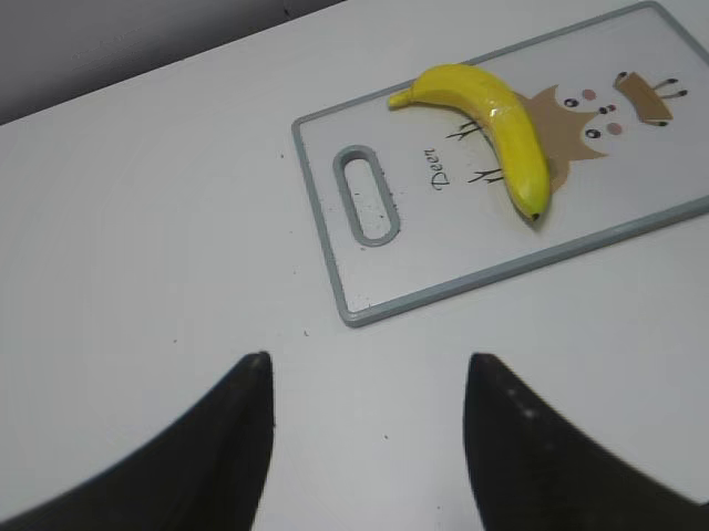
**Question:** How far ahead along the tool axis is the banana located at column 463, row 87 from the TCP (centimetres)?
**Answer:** 37.8 cm

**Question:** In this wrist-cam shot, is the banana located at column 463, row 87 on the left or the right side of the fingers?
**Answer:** Right

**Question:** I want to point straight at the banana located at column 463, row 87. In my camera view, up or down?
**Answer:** Up

